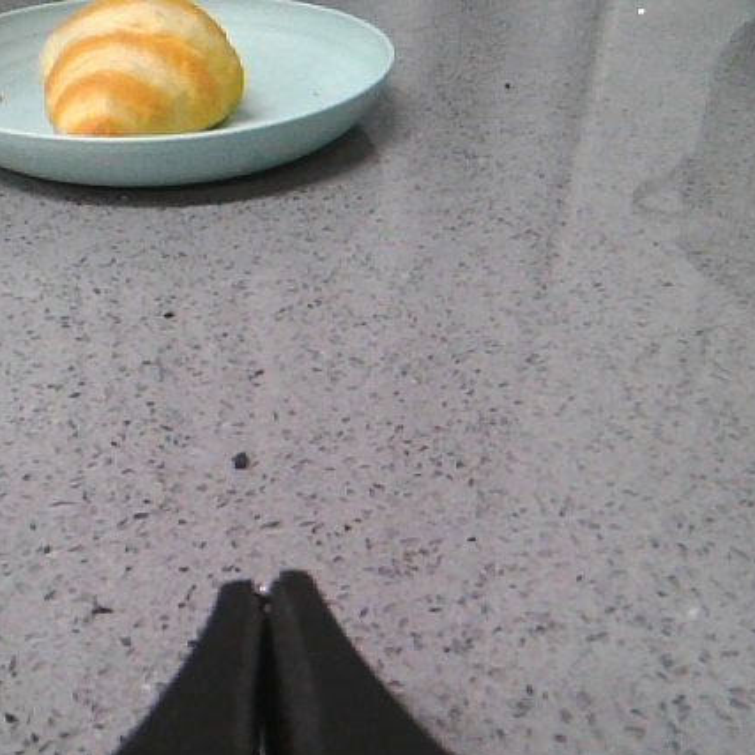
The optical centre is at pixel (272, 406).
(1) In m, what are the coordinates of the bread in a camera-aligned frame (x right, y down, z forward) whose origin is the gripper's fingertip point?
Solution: (-0.054, -0.158, 0.206)
